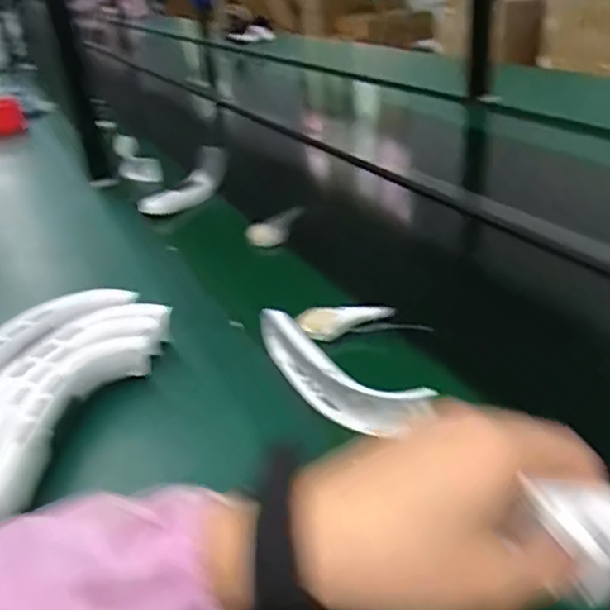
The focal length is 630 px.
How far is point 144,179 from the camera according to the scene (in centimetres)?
115.4

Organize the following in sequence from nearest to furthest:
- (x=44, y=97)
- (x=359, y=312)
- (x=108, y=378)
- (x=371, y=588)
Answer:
(x=371, y=588)
(x=108, y=378)
(x=359, y=312)
(x=44, y=97)

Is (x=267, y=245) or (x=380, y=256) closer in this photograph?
(x=267, y=245)

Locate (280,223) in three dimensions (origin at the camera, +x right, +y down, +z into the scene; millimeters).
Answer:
(-34, -113, 866)

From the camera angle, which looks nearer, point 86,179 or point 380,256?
point 380,256

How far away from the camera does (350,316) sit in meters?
0.639

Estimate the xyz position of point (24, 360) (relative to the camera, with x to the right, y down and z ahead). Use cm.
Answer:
(-24.2, 4.8, 53.9)

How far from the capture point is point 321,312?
64.2 cm

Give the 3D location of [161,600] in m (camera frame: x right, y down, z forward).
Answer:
(-0.052, 0.106, 0.225)

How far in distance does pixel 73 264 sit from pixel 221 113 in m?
1.754

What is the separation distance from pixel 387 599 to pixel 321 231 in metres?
0.705

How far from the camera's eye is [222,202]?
108.9 cm

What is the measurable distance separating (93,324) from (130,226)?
0.652 m

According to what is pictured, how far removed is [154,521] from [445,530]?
0.361ft

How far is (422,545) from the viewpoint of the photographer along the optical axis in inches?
8.87

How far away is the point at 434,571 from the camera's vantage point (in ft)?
0.743

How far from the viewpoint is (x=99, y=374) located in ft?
1.843

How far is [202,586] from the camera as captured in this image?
0.748ft

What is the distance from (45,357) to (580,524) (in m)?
0.452

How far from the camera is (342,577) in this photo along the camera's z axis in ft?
0.733

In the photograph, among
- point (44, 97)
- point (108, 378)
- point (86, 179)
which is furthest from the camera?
point (44, 97)

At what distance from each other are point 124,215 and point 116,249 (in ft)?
0.257

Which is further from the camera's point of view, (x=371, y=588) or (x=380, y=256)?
(x=380, y=256)
